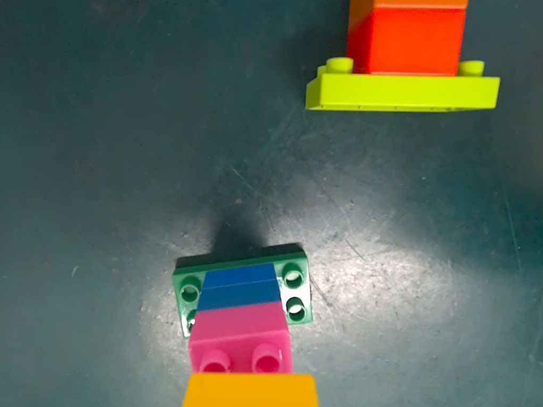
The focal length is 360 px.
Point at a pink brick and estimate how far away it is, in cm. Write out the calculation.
Pixel: (240, 340)
Endpoints: (189, 345), (289, 337)
Size in pixels = √((289 - 189)² + (345 - 337)²) = 100 px
True size ≈ 3.3 cm
Depth = focal length × true size / size in pixels = 360 × 3.3 / 100 = 11.9 cm
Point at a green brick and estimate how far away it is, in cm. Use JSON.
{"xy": [289, 262], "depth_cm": 16.4}
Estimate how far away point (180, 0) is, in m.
0.14
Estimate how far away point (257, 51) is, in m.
0.15
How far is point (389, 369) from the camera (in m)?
0.19
